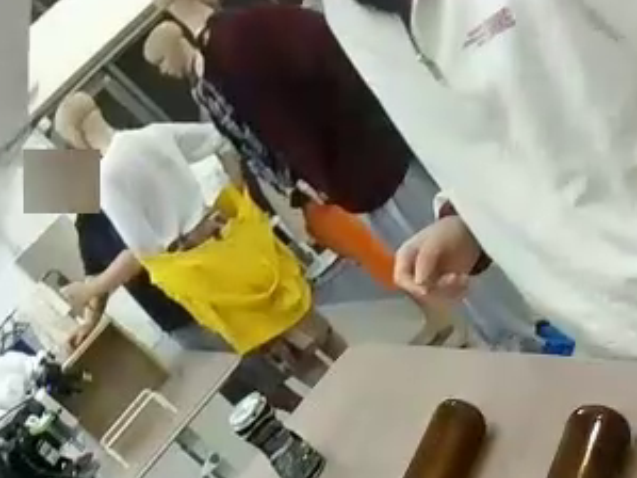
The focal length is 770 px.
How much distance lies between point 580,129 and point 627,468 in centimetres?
25.8

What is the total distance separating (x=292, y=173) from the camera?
7.133ft

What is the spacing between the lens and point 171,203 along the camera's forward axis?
2424mm

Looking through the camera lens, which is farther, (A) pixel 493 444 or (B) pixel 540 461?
(A) pixel 493 444

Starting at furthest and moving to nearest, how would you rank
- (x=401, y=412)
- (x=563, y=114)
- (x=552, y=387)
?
(x=401, y=412), (x=552, y=387), (x=563, y=114)

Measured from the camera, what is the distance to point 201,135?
256.4cm

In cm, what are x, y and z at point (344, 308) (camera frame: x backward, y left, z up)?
(-358.0, -12.0, -31.9)

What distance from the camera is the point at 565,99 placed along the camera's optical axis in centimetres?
53.4

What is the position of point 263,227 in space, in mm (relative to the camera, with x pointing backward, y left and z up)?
(-2562, 182, 40)

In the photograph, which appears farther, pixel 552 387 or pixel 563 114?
pixel 552 387

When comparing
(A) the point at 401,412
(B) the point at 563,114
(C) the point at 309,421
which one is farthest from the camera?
(C) the point at 309,421

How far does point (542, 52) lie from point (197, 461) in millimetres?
2082

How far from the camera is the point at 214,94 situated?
7.056ft

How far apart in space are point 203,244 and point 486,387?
5.721ft

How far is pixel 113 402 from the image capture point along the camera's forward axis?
2517mm

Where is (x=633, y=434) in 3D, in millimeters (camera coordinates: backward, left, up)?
(-572, -255, -149)

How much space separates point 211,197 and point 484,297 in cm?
92.1

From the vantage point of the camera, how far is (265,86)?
2.039 metres

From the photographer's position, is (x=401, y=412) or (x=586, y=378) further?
(x=401, y=412)

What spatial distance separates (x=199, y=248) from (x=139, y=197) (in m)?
0.251

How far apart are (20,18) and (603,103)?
408.1cm

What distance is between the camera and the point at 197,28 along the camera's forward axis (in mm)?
2165

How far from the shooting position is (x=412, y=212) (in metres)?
2.143
